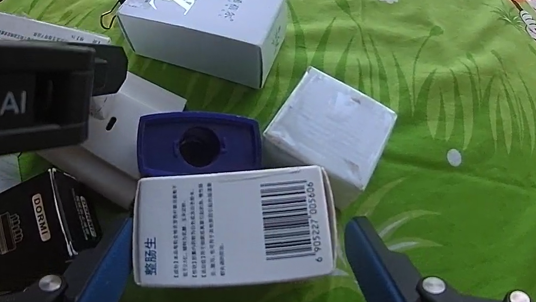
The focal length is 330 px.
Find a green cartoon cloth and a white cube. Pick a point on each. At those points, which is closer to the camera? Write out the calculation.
Green cartoon cloth: at (507, 38), depth ≈ 19.1 cm
White cube: at (331, 126), depth ≈ 12.6 cm
Comparison: 12.6 < 19.1
Closer to the camera: white cube
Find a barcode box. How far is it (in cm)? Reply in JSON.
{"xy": [243, 227], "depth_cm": 10.6}
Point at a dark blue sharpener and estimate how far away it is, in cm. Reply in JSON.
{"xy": [178, 143], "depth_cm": 12.6}
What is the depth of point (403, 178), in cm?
14.9
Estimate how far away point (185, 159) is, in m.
0.127
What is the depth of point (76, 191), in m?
0.131
